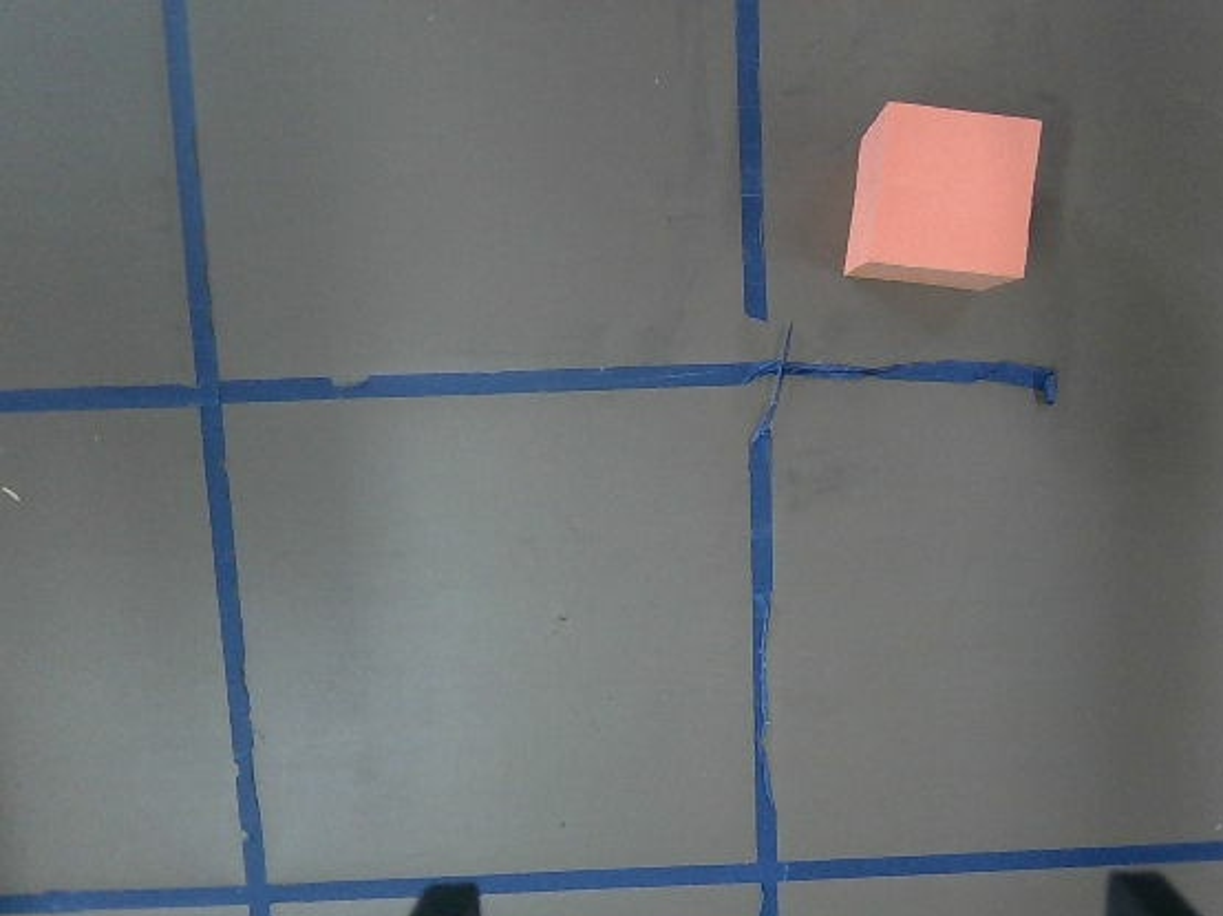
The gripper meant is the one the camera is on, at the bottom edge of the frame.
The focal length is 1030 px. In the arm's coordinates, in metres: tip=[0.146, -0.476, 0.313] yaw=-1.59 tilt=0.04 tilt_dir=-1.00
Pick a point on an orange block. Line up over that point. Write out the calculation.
Orange block: pixel (943, 188)
Going straight down, the gripper lands at: (720, 603)
Gap right in the image: about 0.086 m
Gap up in the image: about 0.168 m
Image right, in the arm's axes = (cos(yaw), sin(yaw)) = (cos(-1.59), sin(-1.59)) = (-0.019, -1.000)
Image up, in the arm's axes = (-sin(yaw), cos(yaw)) = (1.000, -0.019)
Move = gap right * image right + gap up * image up = 0.086 * (-0.019, -1.000) + 0.168 * (1.000, -0.019) = (0.166, -0.089) m
New position = tip + move = (0.146, -0.476) + (0.166, -0.089) = (0.312, -0.565) m
Distance to move = sqrt(0.166^2 + (-0.089)^2) = 0.188 m
Lined up to begin with (within 0.02 m)? 0.188 >= 0.02, so no
